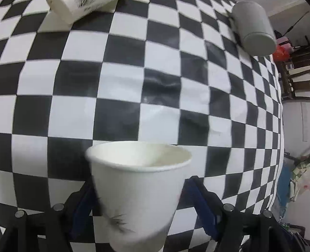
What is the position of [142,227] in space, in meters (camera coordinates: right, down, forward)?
(-0.007, 0.063, 0.076)

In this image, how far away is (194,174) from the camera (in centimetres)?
16.6

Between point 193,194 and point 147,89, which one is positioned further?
point 147,89

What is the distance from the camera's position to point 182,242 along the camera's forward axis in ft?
0.518

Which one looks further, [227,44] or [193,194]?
[227,44]

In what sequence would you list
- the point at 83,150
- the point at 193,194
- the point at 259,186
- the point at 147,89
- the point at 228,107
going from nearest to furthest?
the point at 193,194
the point at 83,150
the point at 147,89
the point at 228,107
the point at 259,186

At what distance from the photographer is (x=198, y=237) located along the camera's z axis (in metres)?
0.169

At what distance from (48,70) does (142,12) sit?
0.445 ft

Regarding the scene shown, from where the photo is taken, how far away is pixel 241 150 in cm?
20.4

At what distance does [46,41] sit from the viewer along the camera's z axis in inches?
4.26

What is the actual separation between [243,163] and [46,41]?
1.039ft

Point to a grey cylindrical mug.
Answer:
(254, 27)

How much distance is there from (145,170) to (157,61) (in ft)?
0.419

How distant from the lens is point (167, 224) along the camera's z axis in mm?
88

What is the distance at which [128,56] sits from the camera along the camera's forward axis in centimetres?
14.3

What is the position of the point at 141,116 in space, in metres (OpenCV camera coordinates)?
(-0.013, -0.009, 0.145)

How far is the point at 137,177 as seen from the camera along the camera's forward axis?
6.9cm

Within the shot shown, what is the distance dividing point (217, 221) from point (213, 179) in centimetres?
12.5
